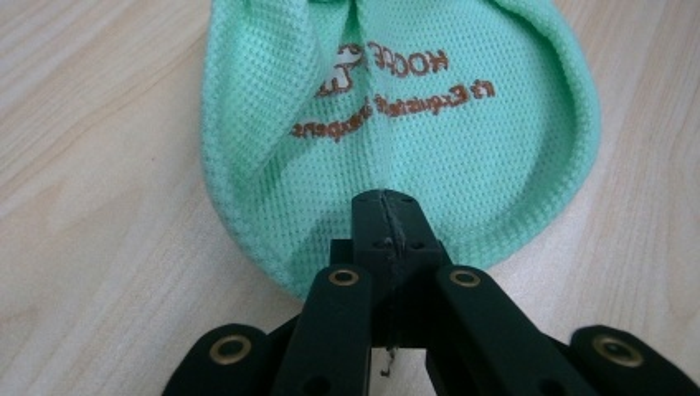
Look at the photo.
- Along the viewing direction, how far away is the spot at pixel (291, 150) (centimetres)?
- 9.9 centimetres.
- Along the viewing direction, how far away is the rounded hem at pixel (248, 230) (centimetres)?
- 9.1 centimetres.
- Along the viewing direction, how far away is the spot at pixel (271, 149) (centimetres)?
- 9.5 centimetres.
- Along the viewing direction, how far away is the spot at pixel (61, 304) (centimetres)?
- 10.1 centimetres.
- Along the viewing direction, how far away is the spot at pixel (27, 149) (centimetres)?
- 11.5 centimetres.
